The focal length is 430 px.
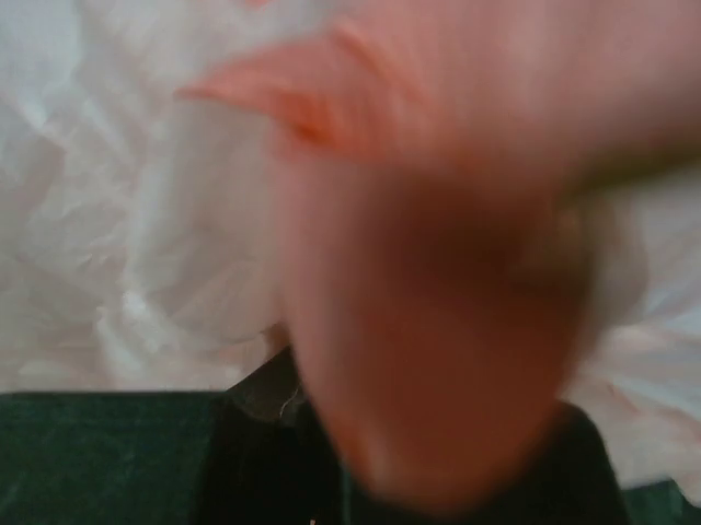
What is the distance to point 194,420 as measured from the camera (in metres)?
0.033

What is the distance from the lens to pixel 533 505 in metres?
0.029

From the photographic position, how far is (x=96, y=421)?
0.033 m

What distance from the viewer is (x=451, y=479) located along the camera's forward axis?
0.100 feet

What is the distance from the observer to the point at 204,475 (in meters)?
0.030

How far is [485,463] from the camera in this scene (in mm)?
32

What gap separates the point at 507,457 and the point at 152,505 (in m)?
0.026

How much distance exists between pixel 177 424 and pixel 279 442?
16 millimetres

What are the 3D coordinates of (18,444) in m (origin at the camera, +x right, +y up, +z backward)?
(-0.025, -0.013, -0.031)

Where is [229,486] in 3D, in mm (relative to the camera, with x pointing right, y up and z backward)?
(-9, -16, -32)

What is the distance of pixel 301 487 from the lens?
0.201 feet

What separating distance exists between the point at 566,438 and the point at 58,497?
0.122 ft

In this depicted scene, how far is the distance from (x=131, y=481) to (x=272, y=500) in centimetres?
2.3

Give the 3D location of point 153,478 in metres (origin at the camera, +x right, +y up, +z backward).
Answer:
(-0.014, -0.015, -0.030)

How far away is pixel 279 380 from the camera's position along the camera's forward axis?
8.6 centimetres

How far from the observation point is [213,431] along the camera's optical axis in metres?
0.032

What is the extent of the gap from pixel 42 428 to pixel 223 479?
15mm
